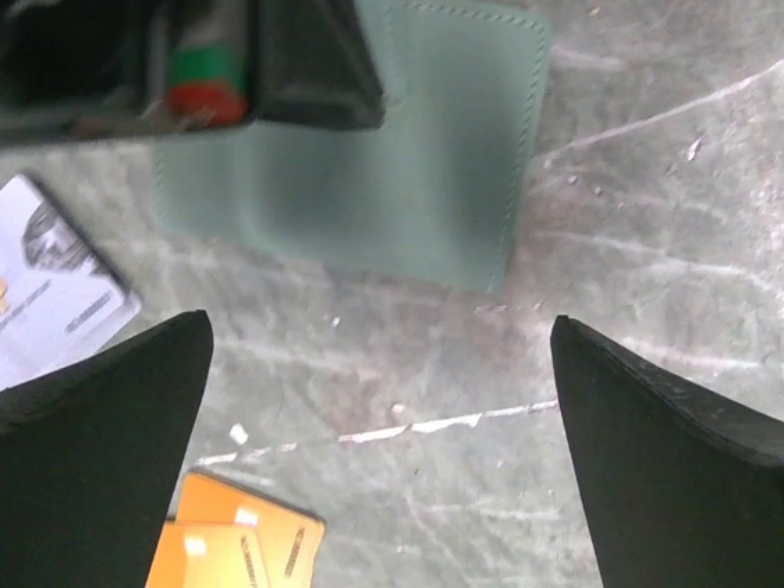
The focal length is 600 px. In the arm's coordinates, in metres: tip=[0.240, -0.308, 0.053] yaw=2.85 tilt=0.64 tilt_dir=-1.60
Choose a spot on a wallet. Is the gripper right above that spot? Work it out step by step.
Wallet: pixel (390, 199)
Where the gripper would land: (409, 280)
Offset right in the image ≈ -0.006 m
Offset up in the image ≈ 0.025 m
Image right, in the arm's axes = (cos(yaw), sin(yaw)) = (cos(2.85), sin(2.85)) = (-0.958, 0.287)
Image up, in the arm's axes = (-sin(yaw), cos(yaw)) = (-0.287, -0.958)
Move = offset right · image right + offset up · image up = -0.006 · (-0.958, 0.287) + 0.025 · (-0.287, -0.958) = (-0.001, -0.026) m
Goal = tip + move = (0.240, -0.308) + (-0.001, -0.026) = (0.239, -0.334) m
Length of the move = √((-0.001)² + (-0.026)²) = 0.026 m
Lined up (within 0.02 m)? 0.026 ≥ 0.02, so no
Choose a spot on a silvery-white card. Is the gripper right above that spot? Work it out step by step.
Silvery-white card: pixel (13, 304)
Where the gripper would land: (409, 280)
Offset right in the image ≈ -0.141 m
Offset up in the image ≈ -0.017 m
Image right, in the arm's axes = (cos(yaw), sin(yaw)) = (cos(2.85), sin(2.85)) = (-0.958, 0.287)
Image up, in the arm's axes = (-sin(yaw), cos(yaw)) = (-0.287, -0.958)
Move = offset right · image right + offset up · image up = -0.141 · (-0.958, 0.287) + (-0.017) · (-0.287, -0.958) = (0.140, -0.024) m
Goal = tip + move = (0.240, -0.308) + (0.140, -0.024) = (0.380, -0.332) m
Length of the move = √(0.140² + (-0.024)²) = 0.142 m
Lined up (within 0.02 m)? 0.142 ≥ 0.02, so no
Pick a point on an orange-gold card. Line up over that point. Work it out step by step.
Orange-gold card: pixel (215, 502)
Where the gripper would land: (409, 280)
Offset right in the image ≈ -0.073 m
Offset up in the image ≈ -0.093 m
Image right, in the arm's axes = (cos(yaw), sin(yaw)) = (cos(2.85), sin(2.85)) = (-0.958, 0.287)
Image up, in the arm's axes = (-sin(yaw), cos(yaw)) = (-0.287, -0.958)
Move = offset right · image right + offset up · image up = -0.073 · (-0.958, 0.287) + (-0.093) · (-0.287, -0.958) = (0.097, 0.068) m
Goal = tip + move = (0.240, -0.308) + (0.097, 0.068) = (0.337, -0.240) m
Length of the move = √(0.097² + 0.068²) = 0.118 m
Lined up before moving (within 0.02 m)? 0.118 ≥ 0.02, so no
